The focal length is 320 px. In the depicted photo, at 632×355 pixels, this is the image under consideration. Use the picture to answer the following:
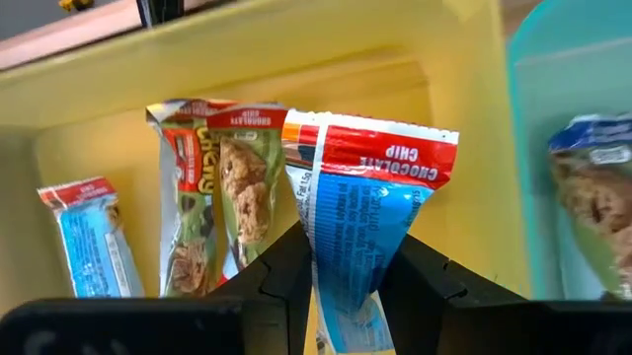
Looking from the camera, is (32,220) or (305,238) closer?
(305,238)

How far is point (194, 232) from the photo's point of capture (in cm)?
16.5

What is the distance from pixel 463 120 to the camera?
0.15 m

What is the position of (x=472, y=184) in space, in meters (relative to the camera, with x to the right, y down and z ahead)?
(0.077, 0.002, 0.160)

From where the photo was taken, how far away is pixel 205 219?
16.4 cm

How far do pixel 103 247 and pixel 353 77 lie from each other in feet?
0.57

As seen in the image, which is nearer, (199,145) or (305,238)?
(305,238)

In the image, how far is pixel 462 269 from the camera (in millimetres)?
69

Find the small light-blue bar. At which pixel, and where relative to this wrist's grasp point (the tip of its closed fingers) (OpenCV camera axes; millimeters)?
[94,237], offset (-141, 14, 75)

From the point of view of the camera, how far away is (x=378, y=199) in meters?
0.07

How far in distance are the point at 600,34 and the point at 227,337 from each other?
18.2 centimetres

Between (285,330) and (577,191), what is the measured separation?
0.14m

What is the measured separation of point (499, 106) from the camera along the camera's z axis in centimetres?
14.9

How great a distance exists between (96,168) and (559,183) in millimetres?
255

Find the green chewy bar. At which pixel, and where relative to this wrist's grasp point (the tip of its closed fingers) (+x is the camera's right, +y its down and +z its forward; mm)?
(248, 192), offset (-44, -13, 43)

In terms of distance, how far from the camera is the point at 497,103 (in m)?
0.15

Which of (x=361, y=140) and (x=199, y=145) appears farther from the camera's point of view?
(x=199, y=145)

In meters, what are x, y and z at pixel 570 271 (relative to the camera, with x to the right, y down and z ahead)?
(0.123, 0.045, 0.154)

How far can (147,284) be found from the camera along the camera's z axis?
20.1 centimetres

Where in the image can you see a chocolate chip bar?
(357, 213)
